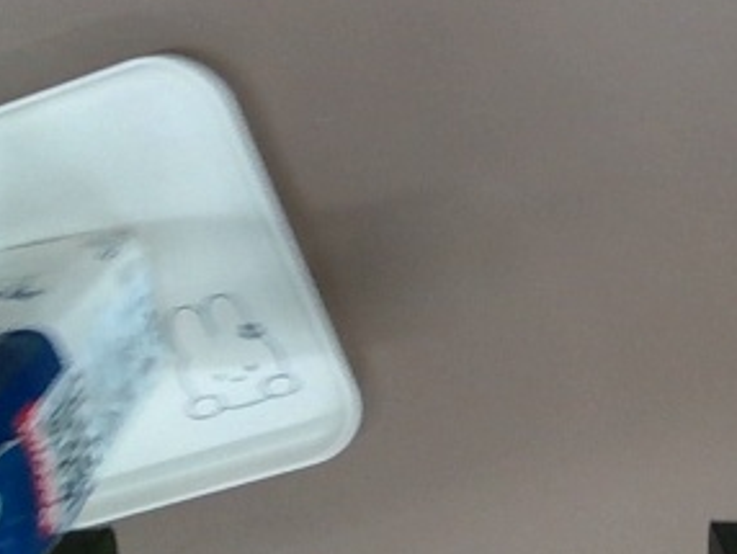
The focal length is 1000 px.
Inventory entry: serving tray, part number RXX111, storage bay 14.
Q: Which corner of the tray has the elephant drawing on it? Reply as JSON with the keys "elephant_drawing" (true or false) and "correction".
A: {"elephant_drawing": false, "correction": "The drawing on the tray looks like a rabbit with two long upright ears, not an elephant."}
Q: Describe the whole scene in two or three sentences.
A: A tray with rounded corners lies on a plain surface and runs off the left edge of the photo. A printed package with dark blue and red parts is on or above it, partly cut off. The right side of the surface is mostly empty, and dark tips show at the bottom edge.
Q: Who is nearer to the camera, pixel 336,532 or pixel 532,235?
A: Pixel 532,235
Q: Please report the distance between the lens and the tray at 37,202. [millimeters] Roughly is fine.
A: 480 mm
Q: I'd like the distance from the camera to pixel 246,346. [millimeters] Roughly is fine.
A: 503 mm
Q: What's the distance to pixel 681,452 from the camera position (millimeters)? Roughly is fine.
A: 505 mm
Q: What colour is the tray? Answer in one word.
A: White
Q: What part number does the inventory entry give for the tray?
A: RXX111
